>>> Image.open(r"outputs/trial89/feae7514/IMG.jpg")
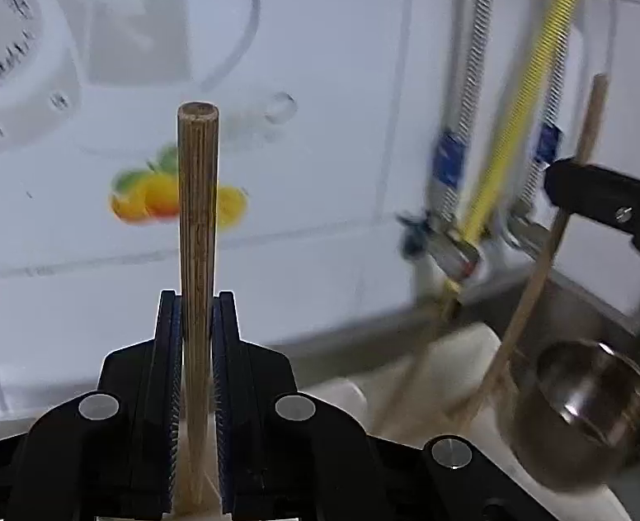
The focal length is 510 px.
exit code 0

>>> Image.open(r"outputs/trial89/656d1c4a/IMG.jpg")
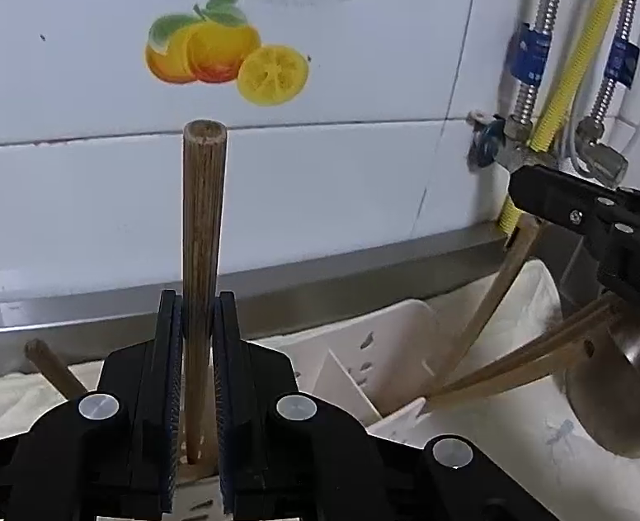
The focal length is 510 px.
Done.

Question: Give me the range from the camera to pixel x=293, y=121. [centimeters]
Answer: 30.9 cm or so.

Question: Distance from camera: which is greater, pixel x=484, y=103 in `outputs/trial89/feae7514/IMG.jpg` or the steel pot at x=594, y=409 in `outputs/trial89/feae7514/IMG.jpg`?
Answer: The more distant is the steel pot at x=594, y=409 in `outputs/trial89/feae7514/IMG.jpg`.

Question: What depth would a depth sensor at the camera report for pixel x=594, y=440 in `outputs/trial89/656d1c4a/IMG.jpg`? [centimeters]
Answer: About 42.6 cm from the camera.

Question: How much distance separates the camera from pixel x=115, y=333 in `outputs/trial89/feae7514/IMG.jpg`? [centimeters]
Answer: It's 36.6 cm away.

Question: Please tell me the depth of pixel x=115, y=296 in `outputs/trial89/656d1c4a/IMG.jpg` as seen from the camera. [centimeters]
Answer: Close to 31.3 cm.

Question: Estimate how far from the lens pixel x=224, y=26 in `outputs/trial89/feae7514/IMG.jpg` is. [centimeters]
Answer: Pixel x=224, y=26 in `outputs/trial89/feae7514/IMG.jpg` sits about 29.4 cm away.

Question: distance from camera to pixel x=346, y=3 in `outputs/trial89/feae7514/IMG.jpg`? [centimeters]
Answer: Approximately 33.4 cm.

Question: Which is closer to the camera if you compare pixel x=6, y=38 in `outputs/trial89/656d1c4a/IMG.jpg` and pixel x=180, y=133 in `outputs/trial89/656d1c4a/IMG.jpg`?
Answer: Going with pixel x=6, y=38 in `outputs/trial89/656d1c4a/IMG.jpg`.

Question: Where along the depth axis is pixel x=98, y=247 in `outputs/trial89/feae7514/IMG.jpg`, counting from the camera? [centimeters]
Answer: I'd estimate 32.3 cm.

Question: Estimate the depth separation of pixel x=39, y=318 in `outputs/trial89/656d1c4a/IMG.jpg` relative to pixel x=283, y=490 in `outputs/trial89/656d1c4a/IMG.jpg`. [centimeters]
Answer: By about 20.6 cm.

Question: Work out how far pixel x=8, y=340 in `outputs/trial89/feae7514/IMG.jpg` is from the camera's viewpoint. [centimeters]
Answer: About 31.8 cm from the camera.

